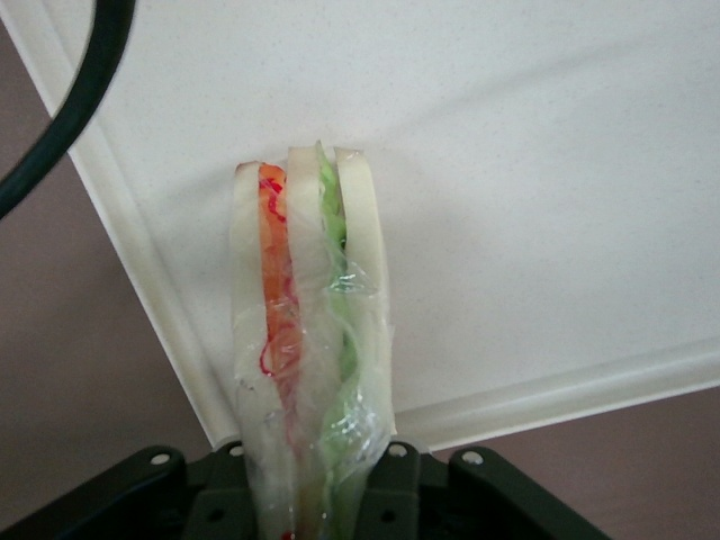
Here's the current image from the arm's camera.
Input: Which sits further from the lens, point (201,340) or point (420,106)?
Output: Point (201,340), I'd say.
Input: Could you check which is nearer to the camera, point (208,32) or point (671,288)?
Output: Going with point (208,32).
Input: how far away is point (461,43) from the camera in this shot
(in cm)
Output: I'd estimate 16.6 centimeters.
